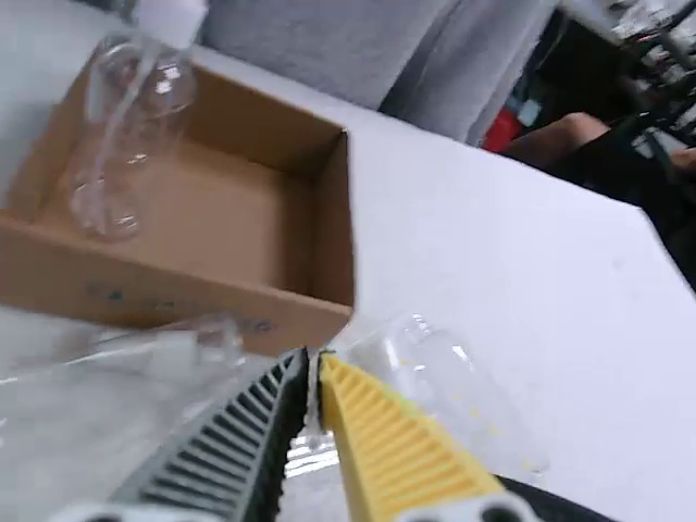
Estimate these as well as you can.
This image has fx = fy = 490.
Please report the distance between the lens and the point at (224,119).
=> 313 mm
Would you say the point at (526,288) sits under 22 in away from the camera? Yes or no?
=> yes
